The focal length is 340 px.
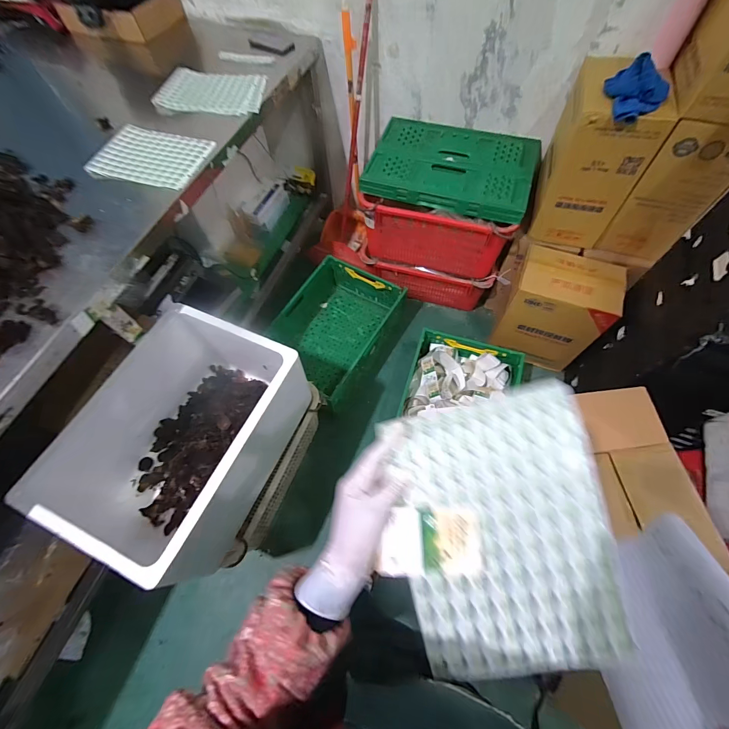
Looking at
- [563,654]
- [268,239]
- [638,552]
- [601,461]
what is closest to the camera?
[563,654]

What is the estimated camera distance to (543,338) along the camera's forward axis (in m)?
1.323

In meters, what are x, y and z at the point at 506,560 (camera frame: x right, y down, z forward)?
(0.143, 0.196, 0.343)

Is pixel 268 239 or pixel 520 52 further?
pixel 268 239

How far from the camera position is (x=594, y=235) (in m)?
1.160

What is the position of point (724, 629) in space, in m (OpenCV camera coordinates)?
(0.437, 0.323, 0.415)

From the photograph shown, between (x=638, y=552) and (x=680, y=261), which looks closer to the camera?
(x=638, y=552)

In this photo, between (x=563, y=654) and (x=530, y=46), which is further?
(x=530, y=46)

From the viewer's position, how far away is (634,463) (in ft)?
2.587

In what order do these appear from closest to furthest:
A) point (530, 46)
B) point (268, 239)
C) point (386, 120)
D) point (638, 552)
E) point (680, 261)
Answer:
1. point (638, 552)
2. point (680, 261)
3. point (530, 46)
4. point (386, 120)
5. point (268, 239)

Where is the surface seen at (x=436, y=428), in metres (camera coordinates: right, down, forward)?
(0.078, 0.070, 0.371)

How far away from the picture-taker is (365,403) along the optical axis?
143.0 cm

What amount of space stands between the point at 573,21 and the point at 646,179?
20.31 inches

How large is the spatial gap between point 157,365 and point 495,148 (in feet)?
4.533

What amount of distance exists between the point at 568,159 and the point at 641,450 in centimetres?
84.4

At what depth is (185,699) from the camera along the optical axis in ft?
0.992

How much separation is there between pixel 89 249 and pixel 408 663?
1.005m

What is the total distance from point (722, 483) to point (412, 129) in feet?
4.755

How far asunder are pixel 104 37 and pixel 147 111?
220 millimetres

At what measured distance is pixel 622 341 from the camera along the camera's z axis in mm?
1106

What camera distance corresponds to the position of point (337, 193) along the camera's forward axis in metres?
1.739

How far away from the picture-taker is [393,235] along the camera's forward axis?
1.373 meters

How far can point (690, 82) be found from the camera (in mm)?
868
